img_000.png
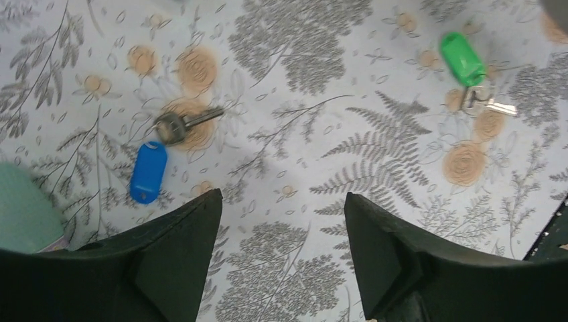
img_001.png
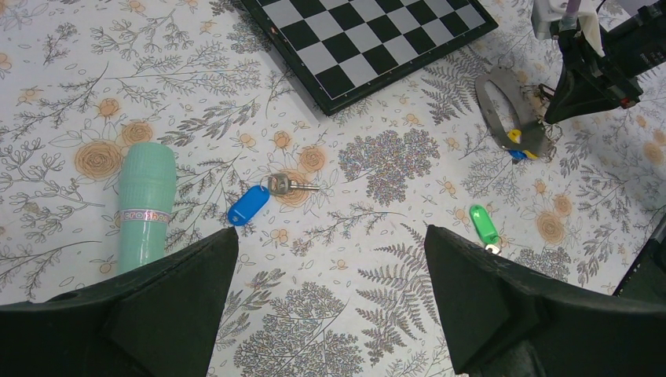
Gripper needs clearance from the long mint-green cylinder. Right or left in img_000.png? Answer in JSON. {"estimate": "right"}
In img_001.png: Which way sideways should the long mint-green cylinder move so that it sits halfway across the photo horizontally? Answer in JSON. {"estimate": "right"}
